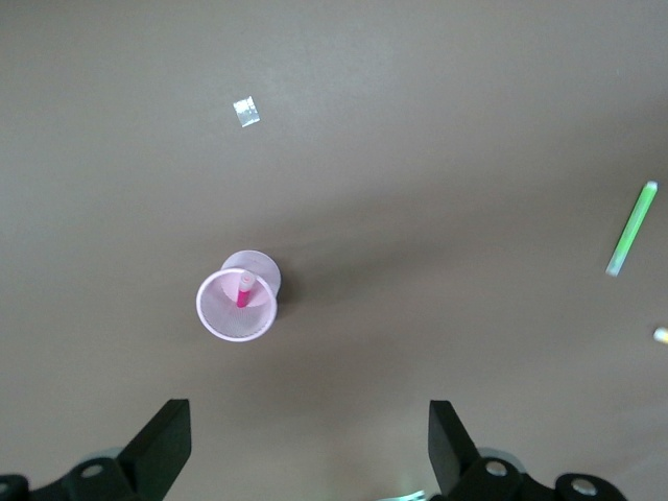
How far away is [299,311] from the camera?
57.2cm

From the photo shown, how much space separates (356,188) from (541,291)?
30.7cm

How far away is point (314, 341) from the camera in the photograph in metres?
0.59

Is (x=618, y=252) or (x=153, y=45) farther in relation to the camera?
(x=618, y=252)

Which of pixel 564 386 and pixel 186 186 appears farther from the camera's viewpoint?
pixel 564 386

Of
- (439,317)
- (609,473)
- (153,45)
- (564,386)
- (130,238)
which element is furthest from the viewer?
(609,473)

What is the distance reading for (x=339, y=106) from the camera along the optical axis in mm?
497

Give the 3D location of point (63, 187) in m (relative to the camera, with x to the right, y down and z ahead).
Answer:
(-0.348, -0.086, 0.509)

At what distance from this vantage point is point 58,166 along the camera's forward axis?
502mm

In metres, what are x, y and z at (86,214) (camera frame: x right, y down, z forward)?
(-0.325, -0.053, 0.520)

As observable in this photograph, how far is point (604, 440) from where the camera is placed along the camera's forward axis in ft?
2.17

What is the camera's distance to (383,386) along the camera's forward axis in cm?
61.3

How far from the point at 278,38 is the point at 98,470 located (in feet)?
1.58

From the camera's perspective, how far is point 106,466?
10.5cm

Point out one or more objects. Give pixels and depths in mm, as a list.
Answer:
- pink marker [243,291]: 491 mm

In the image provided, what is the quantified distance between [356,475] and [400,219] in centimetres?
42.7

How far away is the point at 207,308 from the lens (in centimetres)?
47.9

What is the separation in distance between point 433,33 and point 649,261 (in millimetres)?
440
